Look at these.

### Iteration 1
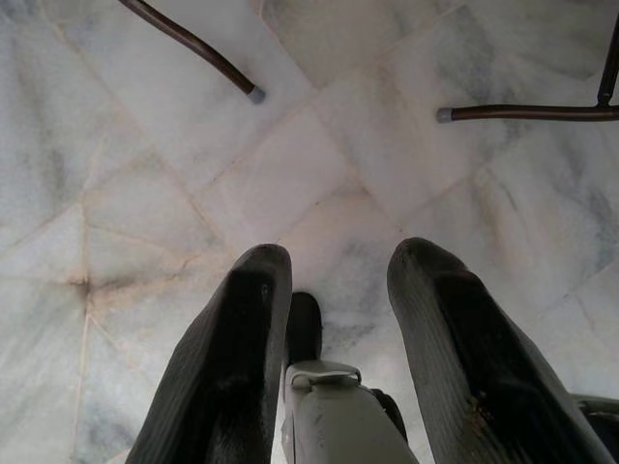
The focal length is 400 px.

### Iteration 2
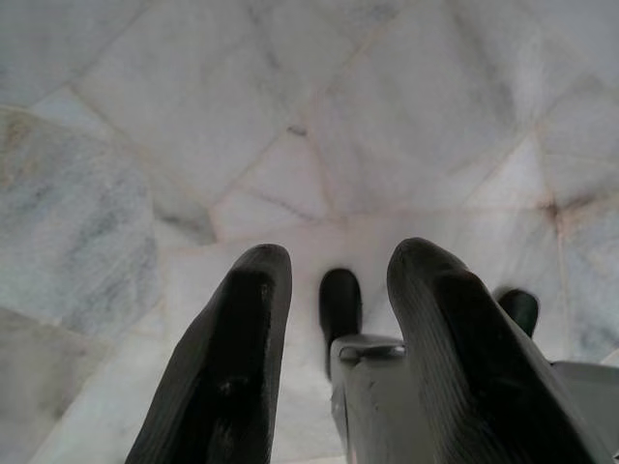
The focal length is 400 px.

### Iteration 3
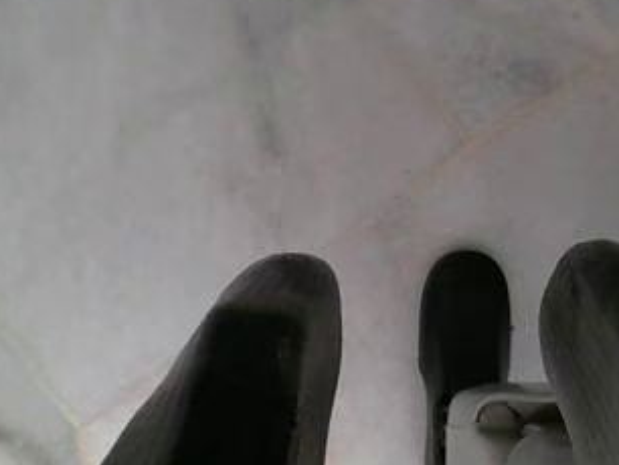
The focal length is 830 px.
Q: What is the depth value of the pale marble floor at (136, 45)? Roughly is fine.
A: roughly 26 inches
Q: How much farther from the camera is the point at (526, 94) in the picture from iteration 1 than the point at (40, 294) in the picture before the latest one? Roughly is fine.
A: 4 inches
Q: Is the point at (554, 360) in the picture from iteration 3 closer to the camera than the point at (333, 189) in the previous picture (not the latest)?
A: yep
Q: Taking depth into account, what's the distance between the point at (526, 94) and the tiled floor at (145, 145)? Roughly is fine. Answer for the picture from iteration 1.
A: roughly 29 inches
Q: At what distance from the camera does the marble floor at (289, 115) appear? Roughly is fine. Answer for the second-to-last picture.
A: roughly 27 inches
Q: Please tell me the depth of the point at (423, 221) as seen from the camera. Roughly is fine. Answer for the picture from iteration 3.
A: roughly 26 inches
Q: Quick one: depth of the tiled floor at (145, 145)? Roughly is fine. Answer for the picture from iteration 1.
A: roughly 27 inches
